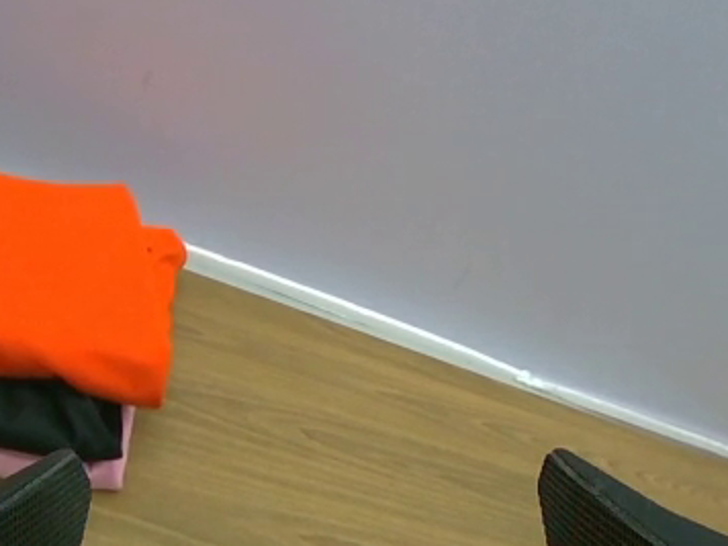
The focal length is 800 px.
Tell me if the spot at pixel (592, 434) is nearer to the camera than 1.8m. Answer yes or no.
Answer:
Yes
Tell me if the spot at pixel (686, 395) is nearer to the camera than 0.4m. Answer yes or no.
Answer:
No
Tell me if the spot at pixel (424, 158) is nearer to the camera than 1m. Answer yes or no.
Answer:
Yes
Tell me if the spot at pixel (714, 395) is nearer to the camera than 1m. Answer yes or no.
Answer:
Yes
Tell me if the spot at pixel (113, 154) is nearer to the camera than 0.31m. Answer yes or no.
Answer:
No
